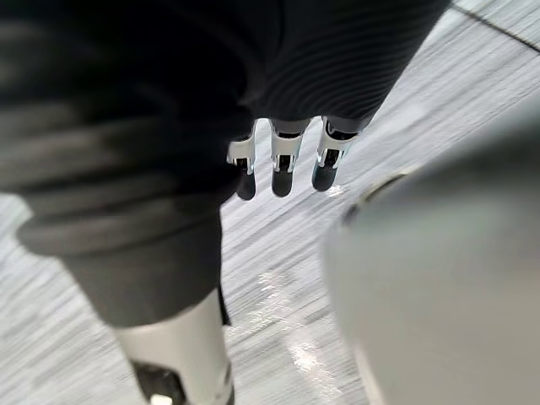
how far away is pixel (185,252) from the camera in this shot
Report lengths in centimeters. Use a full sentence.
The estimated depth of pixel (185,252) from the camera is 6.2cm.
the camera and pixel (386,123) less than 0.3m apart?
No.
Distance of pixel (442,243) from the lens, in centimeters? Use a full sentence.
From where the picture was taken, pixel (442,243) is about 18.1cm away.
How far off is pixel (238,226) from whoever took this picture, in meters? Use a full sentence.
In camera coordinates, pixel (238,226) has a depth of 0.612m.
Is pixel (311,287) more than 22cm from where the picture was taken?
Yes.
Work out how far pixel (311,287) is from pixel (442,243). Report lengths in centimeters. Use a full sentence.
The 3D distance between pixel (311,287) and pixel (442,243) comes to 36.2cm.
